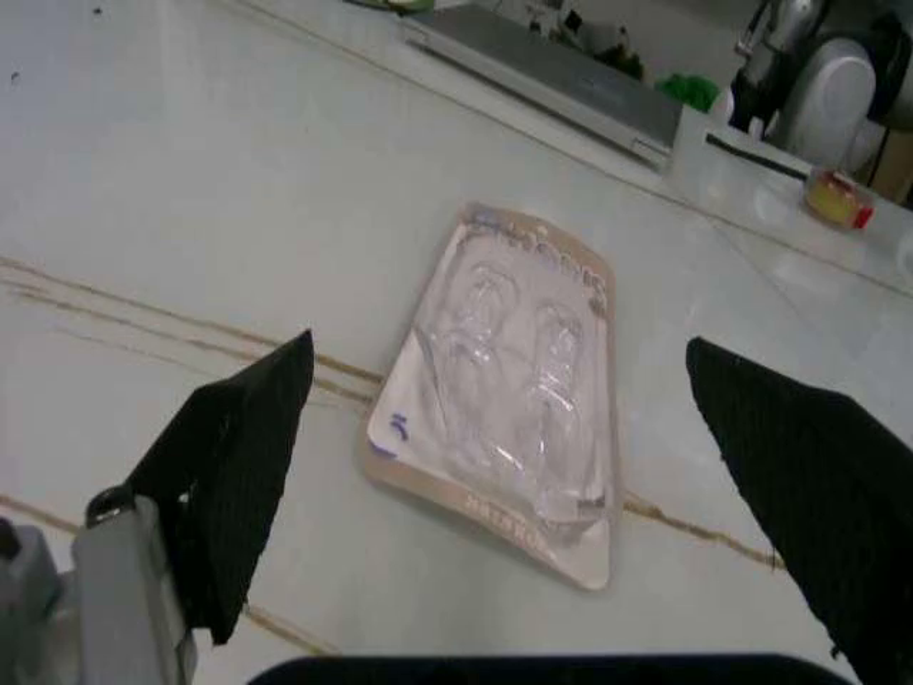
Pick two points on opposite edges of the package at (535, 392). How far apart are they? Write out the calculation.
True size ≈ 10.7 cm
Endpoints: (405, 335), (616, 428)
Size in pixels = √((616 − 405)² + (428 − 335)²) = 231 px
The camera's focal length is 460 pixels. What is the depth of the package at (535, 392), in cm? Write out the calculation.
Distance from the camera = focal length × true size / size in pixels = 460 × 10.7 / 231 = 21.3 cm
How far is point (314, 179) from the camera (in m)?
0.297
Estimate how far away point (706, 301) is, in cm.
31.5
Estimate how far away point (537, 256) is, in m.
0.295
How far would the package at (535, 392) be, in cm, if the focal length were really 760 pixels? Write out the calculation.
Distance from the camera = focal length × true size / size in pixels = 760 × 10.7 / 231 = 35.2 cm
